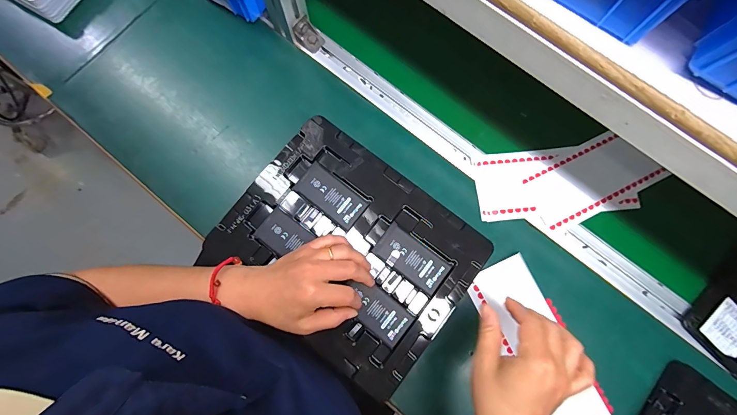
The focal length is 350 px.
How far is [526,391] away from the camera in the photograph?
0.930 ft

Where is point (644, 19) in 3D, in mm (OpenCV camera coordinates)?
(196, -133, 245)

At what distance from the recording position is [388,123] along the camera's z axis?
503 mm

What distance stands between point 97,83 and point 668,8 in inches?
26.41

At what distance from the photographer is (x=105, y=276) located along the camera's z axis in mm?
375

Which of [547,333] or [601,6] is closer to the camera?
[601,6]

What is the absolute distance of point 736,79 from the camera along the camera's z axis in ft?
0.790

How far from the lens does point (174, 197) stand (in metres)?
0.477

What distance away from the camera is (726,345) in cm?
42.4

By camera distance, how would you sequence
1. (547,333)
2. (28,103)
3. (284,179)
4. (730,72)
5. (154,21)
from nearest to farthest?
(730,72)
(547,333)
(284,179)
(154,21)
(28,103)

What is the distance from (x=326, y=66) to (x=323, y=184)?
211mm

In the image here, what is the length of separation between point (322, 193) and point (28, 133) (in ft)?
4.495

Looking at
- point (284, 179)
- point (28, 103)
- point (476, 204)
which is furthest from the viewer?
point (28, 103)

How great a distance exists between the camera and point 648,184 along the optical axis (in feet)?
1.590

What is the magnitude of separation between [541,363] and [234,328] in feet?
0.890

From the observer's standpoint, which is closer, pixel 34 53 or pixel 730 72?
pixel 730 72

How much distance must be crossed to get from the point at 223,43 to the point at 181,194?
0.805 ft

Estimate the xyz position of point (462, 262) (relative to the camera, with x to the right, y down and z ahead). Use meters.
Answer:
(0.109, 0.064, 0.401)

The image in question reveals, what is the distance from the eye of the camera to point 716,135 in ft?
0.849

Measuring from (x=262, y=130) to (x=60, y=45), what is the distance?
0.337m

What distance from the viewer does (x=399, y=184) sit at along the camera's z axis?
1.392 feet

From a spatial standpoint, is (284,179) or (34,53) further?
(34,53)

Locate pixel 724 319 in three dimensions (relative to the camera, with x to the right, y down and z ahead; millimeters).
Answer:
(444, 139, 430)
